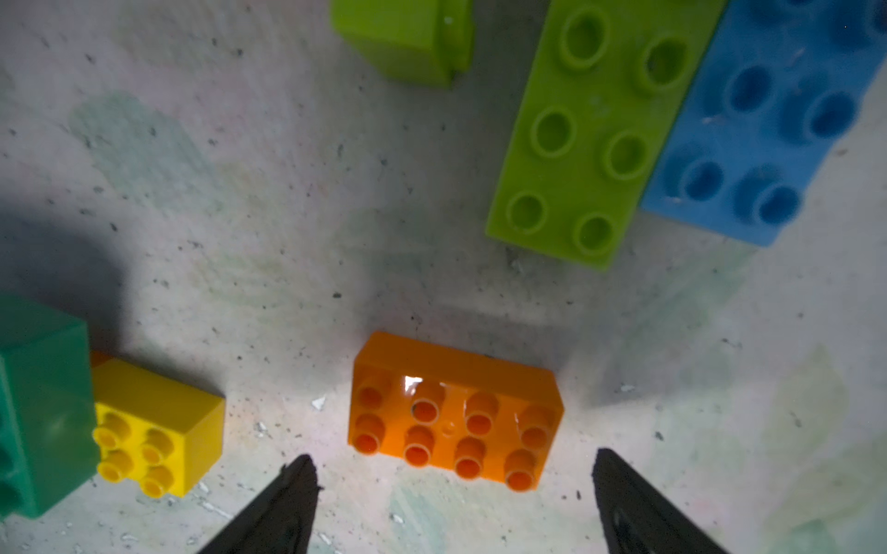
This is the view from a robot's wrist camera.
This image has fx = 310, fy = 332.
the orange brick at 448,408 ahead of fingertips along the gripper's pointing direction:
0.7 cm
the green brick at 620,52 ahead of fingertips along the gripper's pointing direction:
1.2 cm
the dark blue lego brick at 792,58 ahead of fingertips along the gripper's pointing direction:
0.8 cm
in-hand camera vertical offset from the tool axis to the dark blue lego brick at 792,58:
9.7 cm up
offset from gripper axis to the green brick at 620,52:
3.3 cm right, then 9.9 cm up
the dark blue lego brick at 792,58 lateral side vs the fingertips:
right
